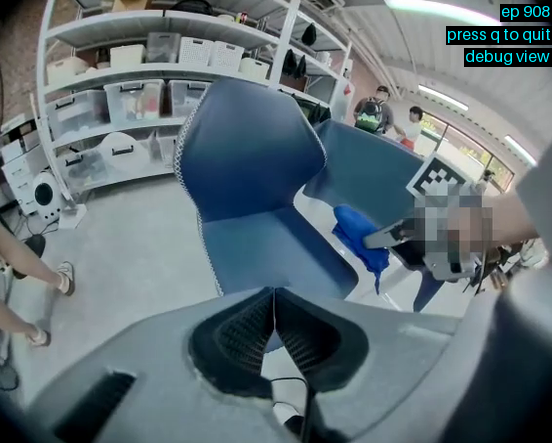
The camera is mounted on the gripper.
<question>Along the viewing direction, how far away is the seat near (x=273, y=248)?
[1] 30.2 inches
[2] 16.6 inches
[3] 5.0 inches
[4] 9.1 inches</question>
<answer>[2]</answer>
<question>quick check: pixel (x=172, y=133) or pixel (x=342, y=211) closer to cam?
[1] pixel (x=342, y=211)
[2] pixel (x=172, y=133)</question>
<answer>[1]</answer>
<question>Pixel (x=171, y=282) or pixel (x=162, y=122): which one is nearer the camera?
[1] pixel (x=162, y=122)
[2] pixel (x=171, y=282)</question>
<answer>[2]</answer>
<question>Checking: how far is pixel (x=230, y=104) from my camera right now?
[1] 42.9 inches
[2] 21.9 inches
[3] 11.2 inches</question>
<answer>[3]</answer>
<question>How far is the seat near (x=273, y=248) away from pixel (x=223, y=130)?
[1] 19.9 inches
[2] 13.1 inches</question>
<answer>[2]</answer>
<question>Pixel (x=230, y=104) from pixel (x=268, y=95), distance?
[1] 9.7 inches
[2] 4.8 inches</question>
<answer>[2]</answer>
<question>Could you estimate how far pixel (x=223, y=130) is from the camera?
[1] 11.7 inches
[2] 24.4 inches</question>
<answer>[1]</answer>
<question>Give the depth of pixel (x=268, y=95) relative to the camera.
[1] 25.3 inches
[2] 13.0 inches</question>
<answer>[2]</answer>
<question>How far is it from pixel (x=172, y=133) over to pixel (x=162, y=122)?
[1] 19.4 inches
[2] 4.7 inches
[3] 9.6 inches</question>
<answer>[2]</answer>
